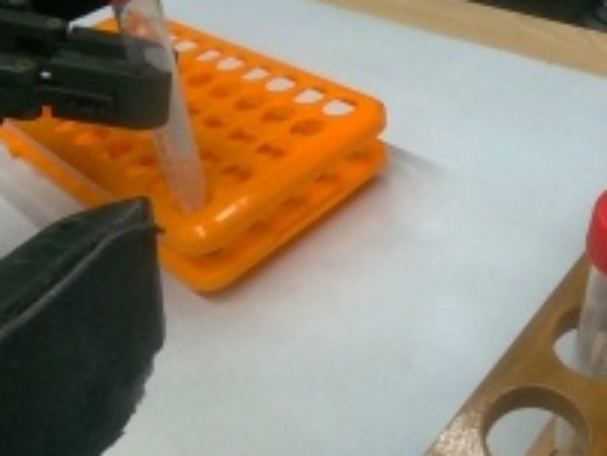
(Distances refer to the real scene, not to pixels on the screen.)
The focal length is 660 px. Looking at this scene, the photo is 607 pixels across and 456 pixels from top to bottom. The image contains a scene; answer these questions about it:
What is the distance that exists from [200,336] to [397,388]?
91mm

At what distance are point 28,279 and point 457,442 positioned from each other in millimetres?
103

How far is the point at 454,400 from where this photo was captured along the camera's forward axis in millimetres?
247

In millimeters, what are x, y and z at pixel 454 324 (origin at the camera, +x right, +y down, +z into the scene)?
(64, 41, 273)

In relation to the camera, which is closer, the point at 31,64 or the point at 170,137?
the point at 31,64

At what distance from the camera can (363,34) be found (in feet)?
1.620

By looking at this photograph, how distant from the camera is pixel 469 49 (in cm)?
44.9

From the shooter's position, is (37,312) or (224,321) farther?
(224,321)

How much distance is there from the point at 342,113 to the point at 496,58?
0.152m

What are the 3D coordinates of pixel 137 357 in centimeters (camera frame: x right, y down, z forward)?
(-2.0, 1.6, 8.6)

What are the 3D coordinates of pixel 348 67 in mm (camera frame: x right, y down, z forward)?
(33, -113, 460)

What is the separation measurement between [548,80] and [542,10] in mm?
1352

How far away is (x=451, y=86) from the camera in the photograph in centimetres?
41.7

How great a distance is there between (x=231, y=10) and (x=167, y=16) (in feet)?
0.185

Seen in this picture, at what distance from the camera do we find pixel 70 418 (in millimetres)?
75

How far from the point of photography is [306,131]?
329mm

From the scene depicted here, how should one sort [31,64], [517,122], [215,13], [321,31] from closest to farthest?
1. [31,64]
2. [517,122]
3. [321,31]
4. [215,13]

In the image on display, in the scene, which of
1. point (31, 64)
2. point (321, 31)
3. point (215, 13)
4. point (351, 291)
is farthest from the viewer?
point (215, 13)

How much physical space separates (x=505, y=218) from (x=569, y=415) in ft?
0.587

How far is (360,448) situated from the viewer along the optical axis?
0.242 metres

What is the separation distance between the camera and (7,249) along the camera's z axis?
14.69 inches

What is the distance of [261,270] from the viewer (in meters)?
0.322
